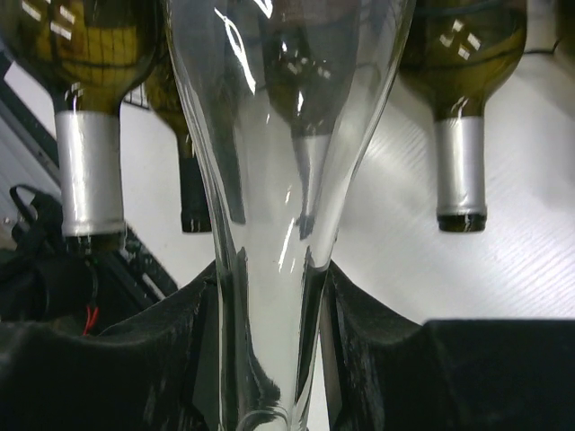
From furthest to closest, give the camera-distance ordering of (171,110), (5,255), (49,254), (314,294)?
(49,254), (5,255), (171,110), (314,294)

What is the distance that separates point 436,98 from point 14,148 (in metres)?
0.44

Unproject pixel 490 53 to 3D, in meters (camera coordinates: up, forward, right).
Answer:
(0.091, 0.194, 0.112)

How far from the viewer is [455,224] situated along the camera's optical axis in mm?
213

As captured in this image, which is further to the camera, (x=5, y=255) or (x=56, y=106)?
(x=5, y=255)

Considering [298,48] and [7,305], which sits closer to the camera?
[298,48]

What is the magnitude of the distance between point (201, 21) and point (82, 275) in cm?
32.4

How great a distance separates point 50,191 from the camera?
38.1 centimetres

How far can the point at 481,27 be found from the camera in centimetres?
19.0

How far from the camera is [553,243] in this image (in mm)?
250

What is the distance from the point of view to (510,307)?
260 millimetres

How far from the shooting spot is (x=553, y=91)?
245 mm

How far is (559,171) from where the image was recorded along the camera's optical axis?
0.809 ft

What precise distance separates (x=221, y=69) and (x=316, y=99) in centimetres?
2.7

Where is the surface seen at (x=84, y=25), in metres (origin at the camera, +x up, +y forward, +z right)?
(0.087, 0.158, -0.093)

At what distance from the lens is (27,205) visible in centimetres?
38.1

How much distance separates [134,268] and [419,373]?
357mm

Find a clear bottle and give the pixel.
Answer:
(279, 180)
